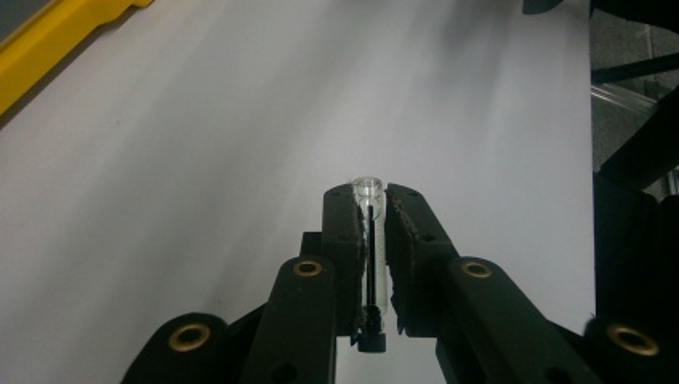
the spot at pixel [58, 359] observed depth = 131 millimetres
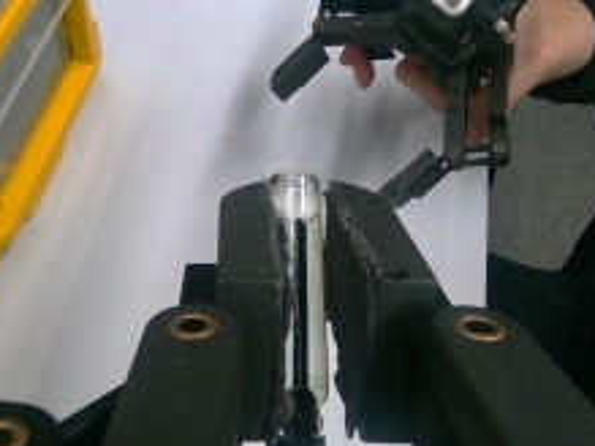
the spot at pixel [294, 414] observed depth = 85 millimetres
